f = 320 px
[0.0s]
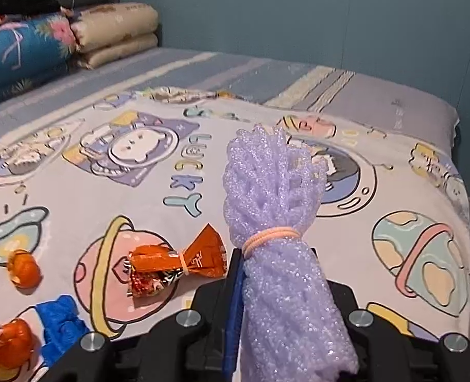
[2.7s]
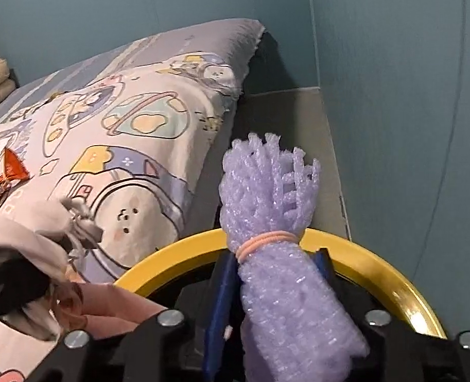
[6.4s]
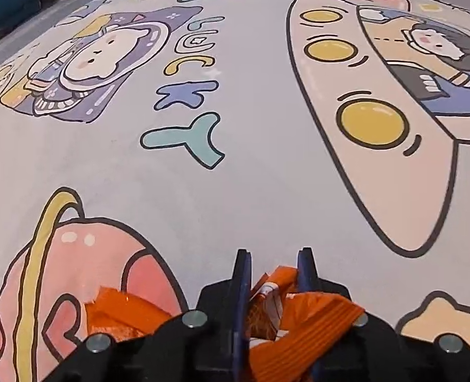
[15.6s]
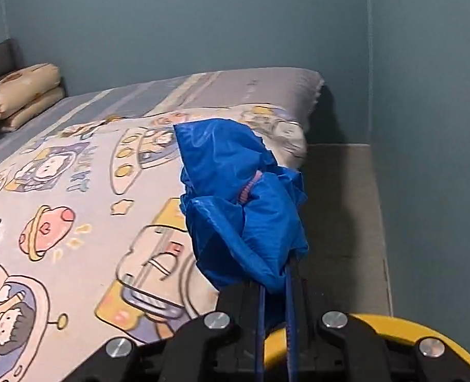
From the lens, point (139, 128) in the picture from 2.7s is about 21 inches away.
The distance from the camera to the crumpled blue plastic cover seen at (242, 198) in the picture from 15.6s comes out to 5 inches.
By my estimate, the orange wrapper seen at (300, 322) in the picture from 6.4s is 3 inches from the camera.
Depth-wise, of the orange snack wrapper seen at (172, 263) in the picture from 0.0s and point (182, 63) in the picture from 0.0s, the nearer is the orange snack wrapper seen at (172, 263) in the picture from 0.0s.
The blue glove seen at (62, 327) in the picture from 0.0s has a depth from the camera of 11 inches.
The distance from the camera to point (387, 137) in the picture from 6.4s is 7 inches.
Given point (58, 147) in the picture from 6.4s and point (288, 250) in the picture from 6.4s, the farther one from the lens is point (58, 147) in the picture from 6.4s.
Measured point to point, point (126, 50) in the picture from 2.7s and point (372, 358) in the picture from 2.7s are 66 inches apart.
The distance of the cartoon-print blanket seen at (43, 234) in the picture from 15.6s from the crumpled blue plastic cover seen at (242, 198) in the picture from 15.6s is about 23 inches.
